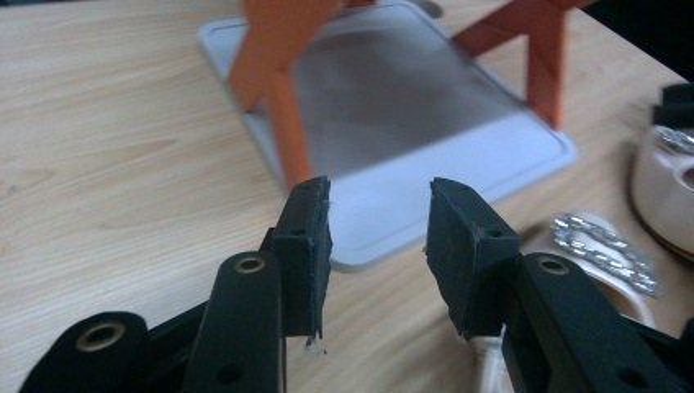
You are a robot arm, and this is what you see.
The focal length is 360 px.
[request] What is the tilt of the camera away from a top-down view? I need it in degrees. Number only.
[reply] 36
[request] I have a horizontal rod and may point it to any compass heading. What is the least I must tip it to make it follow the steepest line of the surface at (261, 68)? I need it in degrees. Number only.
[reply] 85
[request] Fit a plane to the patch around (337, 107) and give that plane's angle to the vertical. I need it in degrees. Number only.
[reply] 90
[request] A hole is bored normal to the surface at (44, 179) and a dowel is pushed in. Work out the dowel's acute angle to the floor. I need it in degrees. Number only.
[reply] 90
